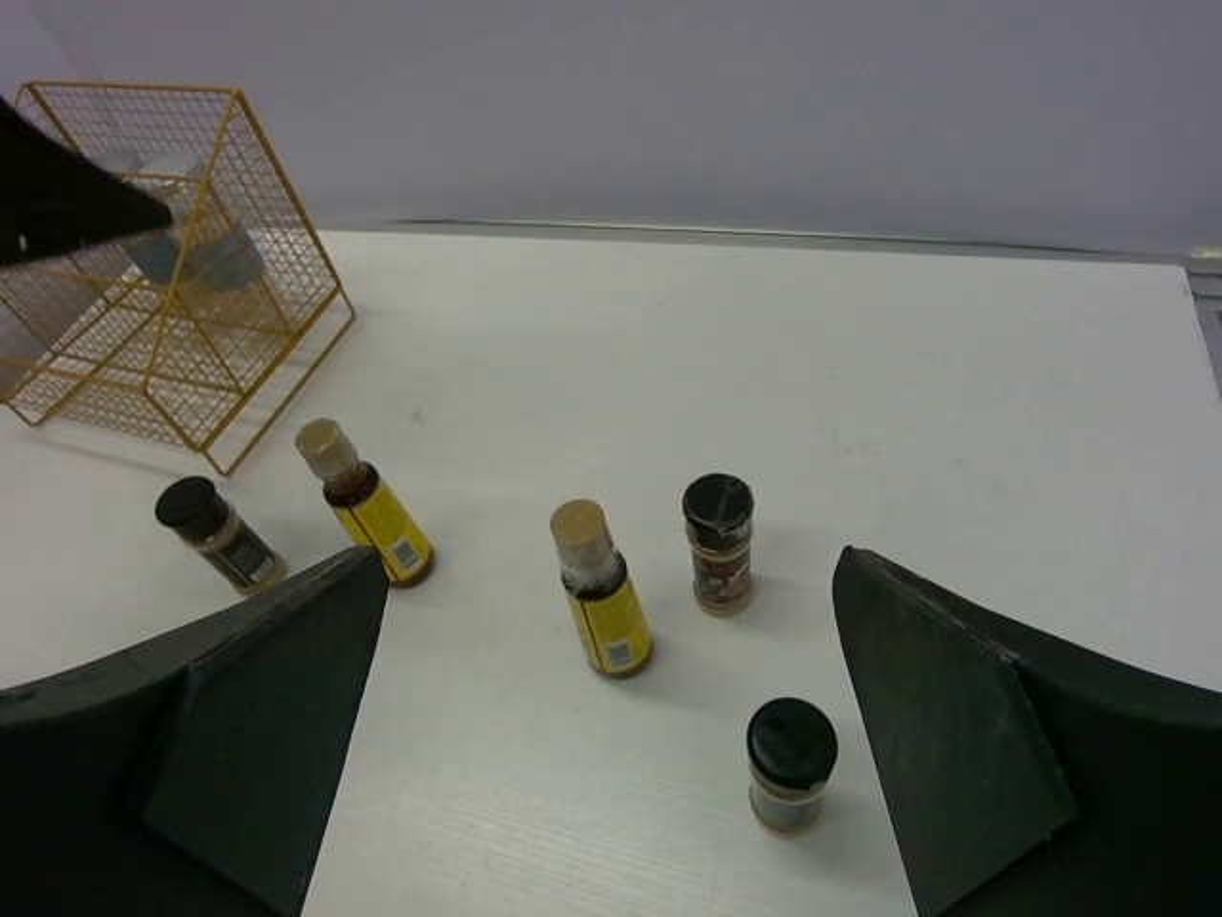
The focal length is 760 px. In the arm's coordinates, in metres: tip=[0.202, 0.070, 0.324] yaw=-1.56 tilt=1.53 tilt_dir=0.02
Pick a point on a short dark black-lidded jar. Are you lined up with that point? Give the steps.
Short dark black-lidded jar: at (791, 736)
Going straight down, the gripper lands at: (707, 872)
Gap right in the picture ≈ 0.047 m
Gap up in the picture ≈ 0.037 m
Picture right, in the arm's axes = (cos(yaw), sin(yaw)) = (cos(-1.56), sin(-1.56)) = (0.011, -1.000)
Picture up, in the arm's axes = (-sin(yaw), cos(yaw)) = (1.000, 0.011)
Move = gap right · picture right + gap up · picture up = 0.047 · (0.011, -1.000) + 0.037 · (1.000, 0.011) = (0.038, -0.047) m
Target = tip + move = (0.202, 0.070) + (0.038, -0.047) = (0.240, 0.023) m
Distance to move = √(0.038² + (-0.047)²) = 0.060 m
Lined up (within 0.02 m)? 0.060 ≥ 0.02, so no
